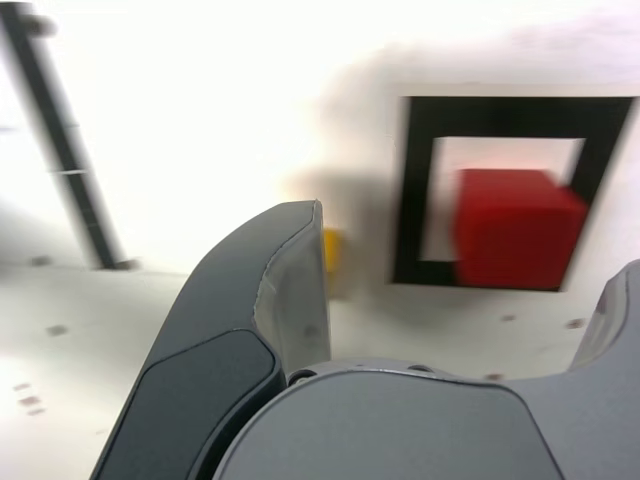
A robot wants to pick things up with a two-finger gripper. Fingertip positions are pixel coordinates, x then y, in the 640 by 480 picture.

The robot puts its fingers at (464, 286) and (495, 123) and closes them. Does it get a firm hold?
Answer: Yes

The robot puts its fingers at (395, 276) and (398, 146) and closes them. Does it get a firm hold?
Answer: No

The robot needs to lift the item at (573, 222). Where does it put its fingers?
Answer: [[416, 238], [586, 157]]

